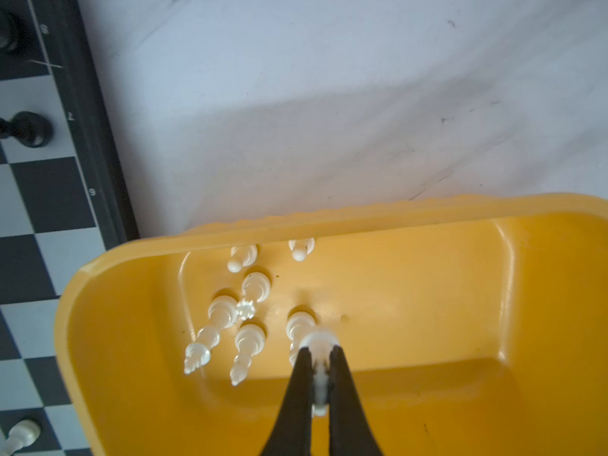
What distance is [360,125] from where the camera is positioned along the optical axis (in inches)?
5.55

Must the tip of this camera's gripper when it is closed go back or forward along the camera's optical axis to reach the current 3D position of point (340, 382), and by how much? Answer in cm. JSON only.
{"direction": "back", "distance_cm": 2.1}

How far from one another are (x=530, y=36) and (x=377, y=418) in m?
0.24

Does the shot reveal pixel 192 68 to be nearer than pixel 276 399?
Yes

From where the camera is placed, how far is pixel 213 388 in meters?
0.19

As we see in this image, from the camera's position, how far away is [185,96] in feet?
0.47

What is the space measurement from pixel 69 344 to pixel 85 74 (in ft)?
0.37

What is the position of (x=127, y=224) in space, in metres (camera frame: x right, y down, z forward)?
(-0.098, -0.002, 0.149)

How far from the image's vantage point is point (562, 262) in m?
0.12

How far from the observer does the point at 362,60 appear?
0.432 ft

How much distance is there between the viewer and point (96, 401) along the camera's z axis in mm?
124

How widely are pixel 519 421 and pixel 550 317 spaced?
69 mm

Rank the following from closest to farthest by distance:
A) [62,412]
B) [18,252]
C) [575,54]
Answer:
[575,54]
[18,252]
[62,412]

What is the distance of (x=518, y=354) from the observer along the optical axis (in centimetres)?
16.3

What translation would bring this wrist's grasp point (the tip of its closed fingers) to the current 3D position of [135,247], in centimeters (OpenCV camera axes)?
(-6.5, -4.0, 0.0)

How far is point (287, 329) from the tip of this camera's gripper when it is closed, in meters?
0.08

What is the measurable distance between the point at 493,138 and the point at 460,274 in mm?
79

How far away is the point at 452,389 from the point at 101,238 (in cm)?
24.1

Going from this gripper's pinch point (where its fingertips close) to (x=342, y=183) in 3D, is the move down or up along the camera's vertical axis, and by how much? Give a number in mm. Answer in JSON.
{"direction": "up", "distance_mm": 71}

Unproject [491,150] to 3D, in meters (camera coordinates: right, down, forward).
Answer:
(0.109, -0.043, 0.140)

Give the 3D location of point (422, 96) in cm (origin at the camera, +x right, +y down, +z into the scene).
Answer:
(6.6, -6.8, 13.5)

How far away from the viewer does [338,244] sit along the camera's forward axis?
0.515 feet

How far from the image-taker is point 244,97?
0.14 metres

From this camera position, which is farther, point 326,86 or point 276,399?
point 276,399

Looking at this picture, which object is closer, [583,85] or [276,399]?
[583,85]

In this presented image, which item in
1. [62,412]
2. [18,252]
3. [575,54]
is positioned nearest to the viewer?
[575,54]

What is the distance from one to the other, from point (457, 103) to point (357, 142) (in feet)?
0.19
